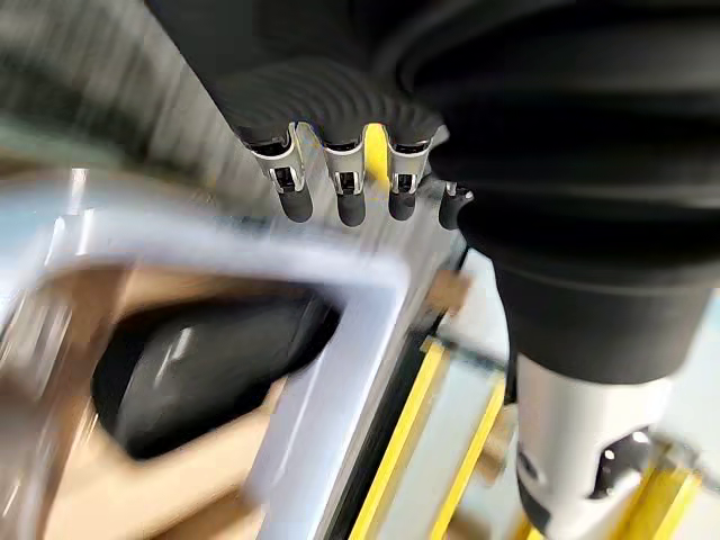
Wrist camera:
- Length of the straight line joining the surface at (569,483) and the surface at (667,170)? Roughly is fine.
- Straight line: 0.07 m.
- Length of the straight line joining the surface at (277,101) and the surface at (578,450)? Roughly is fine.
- Straight line: 0.10 m.
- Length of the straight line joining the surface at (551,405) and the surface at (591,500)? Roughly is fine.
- Straight line: 0.03 m.
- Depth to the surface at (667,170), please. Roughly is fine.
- Around 0.05 m.
